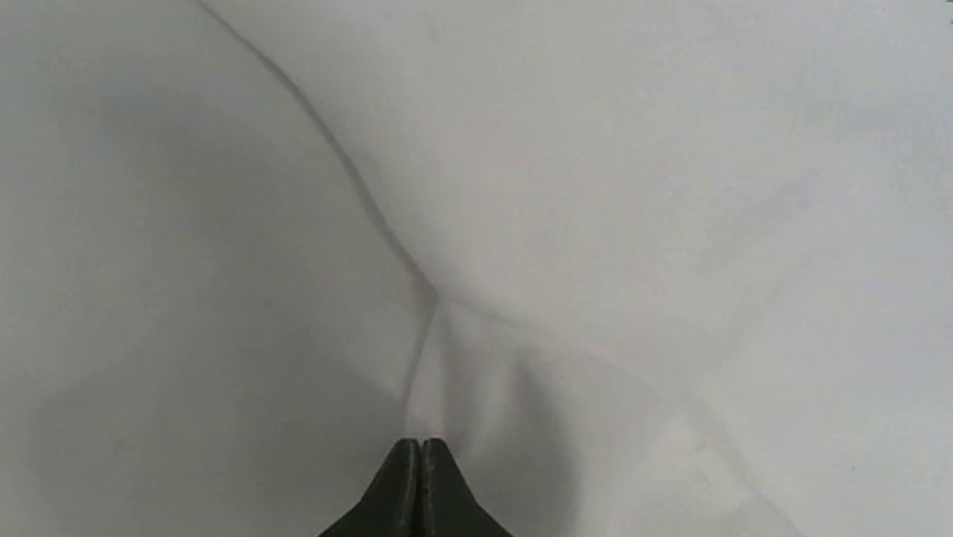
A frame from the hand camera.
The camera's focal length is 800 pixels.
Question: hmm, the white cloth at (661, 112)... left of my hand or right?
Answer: Right

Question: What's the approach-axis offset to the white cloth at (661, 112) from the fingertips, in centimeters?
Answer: 4.6 centimeters

